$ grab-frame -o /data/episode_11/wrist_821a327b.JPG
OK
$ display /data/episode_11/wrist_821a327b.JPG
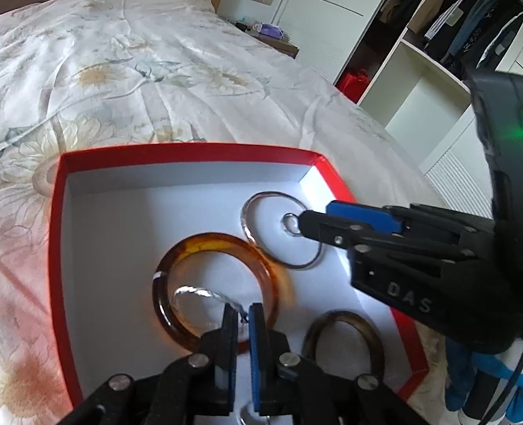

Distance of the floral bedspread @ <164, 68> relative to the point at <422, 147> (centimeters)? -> 168.1
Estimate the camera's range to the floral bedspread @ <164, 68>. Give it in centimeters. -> 31.9
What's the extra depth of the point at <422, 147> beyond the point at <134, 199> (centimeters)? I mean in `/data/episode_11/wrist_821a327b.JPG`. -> 128.6
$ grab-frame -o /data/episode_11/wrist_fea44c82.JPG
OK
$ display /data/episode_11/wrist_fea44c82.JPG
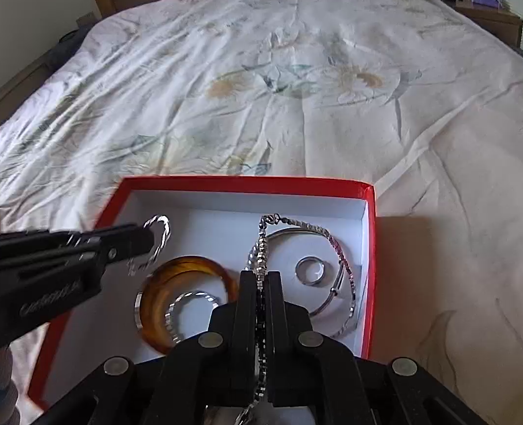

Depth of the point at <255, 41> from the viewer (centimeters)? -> 55.0
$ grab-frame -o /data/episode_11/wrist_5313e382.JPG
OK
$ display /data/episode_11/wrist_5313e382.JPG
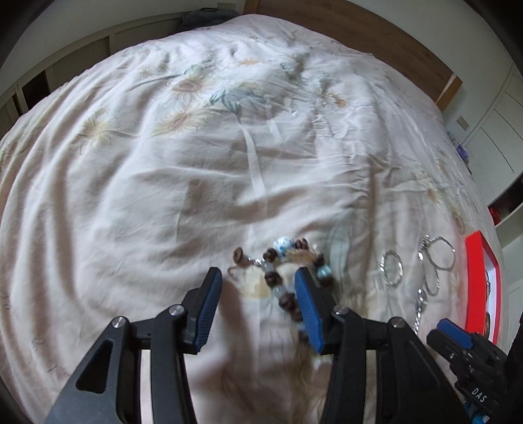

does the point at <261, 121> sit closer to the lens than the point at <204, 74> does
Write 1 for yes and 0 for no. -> 1
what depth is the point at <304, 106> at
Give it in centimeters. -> 26.2
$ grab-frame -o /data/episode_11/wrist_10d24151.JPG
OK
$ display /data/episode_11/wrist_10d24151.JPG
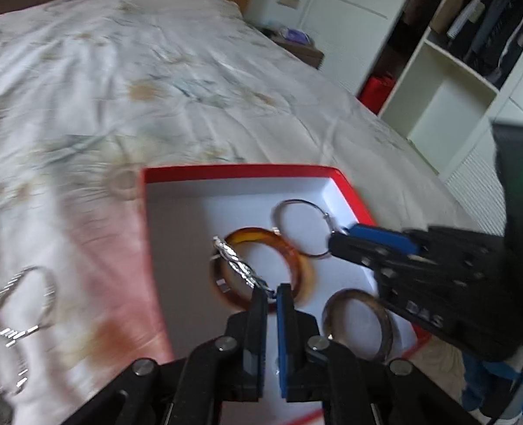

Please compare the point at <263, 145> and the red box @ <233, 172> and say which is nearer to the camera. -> red box @ <233, 172>
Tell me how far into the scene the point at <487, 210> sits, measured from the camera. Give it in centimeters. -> 87.1
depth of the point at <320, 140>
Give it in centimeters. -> 37.8
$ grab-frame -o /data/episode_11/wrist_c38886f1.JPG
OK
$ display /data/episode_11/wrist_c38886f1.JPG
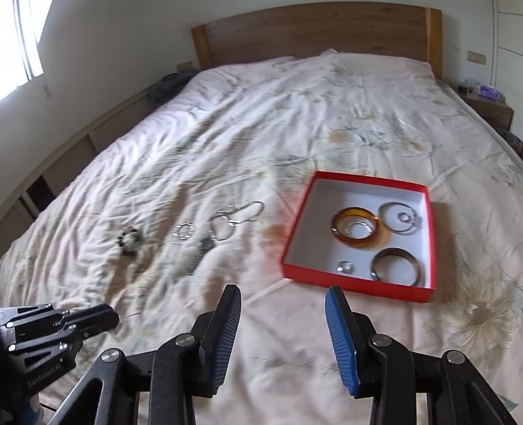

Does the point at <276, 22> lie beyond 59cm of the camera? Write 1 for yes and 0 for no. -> 1
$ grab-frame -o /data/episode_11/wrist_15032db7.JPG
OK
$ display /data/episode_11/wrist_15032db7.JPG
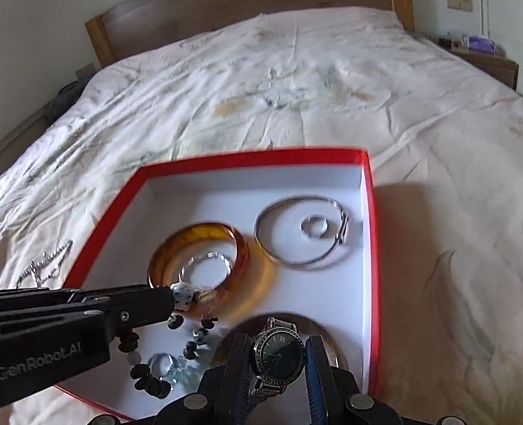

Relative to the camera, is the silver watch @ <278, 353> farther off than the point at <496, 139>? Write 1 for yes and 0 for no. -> 0
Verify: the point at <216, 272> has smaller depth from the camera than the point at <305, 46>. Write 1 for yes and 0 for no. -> 1
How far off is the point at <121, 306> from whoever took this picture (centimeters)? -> 12.4
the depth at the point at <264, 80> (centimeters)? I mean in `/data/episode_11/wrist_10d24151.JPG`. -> 51.2
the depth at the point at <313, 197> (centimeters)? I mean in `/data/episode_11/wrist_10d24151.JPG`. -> 29.5
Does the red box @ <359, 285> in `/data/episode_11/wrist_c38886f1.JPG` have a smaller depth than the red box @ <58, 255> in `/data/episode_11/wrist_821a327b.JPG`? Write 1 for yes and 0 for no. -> 0
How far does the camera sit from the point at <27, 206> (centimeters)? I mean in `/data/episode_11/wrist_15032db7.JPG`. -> 37.9
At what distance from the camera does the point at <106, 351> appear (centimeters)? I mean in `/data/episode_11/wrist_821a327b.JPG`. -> 9.7
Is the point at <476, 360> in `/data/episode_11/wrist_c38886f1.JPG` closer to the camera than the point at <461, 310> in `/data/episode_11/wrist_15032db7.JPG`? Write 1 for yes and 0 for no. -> 0
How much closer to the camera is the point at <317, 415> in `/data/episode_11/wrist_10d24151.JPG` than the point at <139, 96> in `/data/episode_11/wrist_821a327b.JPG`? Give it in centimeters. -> 12.2
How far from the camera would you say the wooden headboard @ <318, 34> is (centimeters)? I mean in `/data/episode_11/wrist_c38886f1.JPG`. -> 144.3
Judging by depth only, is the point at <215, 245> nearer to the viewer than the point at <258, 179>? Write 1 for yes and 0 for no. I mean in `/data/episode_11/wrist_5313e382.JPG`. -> 1
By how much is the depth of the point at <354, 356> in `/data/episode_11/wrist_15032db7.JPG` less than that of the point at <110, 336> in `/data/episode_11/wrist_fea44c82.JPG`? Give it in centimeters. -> 5.5
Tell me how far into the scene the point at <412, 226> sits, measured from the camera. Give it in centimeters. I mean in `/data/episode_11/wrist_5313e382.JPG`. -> 20.2
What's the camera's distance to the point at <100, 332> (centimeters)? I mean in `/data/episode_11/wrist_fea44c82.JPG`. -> 19.8
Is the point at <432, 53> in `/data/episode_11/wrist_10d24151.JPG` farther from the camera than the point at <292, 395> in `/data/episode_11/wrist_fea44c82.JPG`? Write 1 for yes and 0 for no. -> 1
